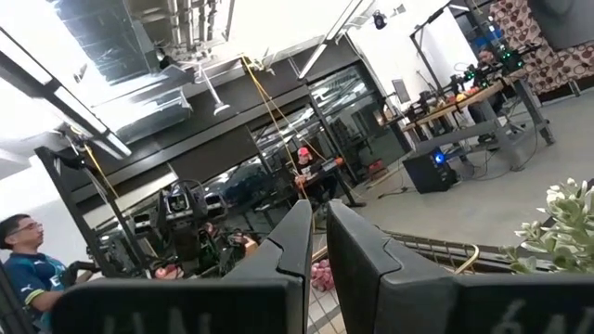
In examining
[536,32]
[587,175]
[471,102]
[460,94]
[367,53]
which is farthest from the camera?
[367,53]

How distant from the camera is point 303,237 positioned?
76 mm

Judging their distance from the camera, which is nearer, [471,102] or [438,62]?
[471,102]

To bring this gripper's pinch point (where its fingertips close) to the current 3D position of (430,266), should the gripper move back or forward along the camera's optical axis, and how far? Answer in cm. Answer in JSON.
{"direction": "back", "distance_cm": 4.8}

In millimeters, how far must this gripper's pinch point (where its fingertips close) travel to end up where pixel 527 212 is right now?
2560

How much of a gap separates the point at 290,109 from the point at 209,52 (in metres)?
1.58

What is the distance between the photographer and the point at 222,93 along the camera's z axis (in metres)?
4.66

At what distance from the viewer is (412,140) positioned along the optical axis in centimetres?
384.6

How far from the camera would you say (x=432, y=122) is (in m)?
3.73

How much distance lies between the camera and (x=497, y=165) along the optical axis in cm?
314.4

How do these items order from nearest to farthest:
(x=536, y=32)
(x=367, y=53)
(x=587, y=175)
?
(x=587, y=175)
(x=536, y=32)
(x=367, y=53)

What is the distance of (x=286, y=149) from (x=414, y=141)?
188.6 centimetres

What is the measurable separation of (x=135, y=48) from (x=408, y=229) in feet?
10.01

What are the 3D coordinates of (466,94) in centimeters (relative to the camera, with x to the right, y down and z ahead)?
(182.0, -74.2, 319.5)

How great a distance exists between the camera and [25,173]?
213.9 centimetres

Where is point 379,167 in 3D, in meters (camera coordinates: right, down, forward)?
(1.423, 0.059, 5.143)

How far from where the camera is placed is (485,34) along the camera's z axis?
4085 millimetres

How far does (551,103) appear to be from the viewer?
4181 mm

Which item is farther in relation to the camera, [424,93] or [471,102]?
[424,93]

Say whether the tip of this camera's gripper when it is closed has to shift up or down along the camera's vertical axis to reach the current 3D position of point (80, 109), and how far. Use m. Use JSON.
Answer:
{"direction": "up", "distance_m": 0.503}

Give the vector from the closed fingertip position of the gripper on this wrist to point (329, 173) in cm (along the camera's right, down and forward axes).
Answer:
(48.5, 11.5, 436.3)

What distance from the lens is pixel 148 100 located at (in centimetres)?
372.8

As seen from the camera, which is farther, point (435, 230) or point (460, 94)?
point (460, 94)

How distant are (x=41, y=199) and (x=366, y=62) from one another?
15.894 feet

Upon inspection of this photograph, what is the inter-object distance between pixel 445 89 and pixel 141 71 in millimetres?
3373

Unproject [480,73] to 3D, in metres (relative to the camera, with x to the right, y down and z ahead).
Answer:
(1.918, -0.935, 3.108)

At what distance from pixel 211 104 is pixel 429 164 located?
3161 mm
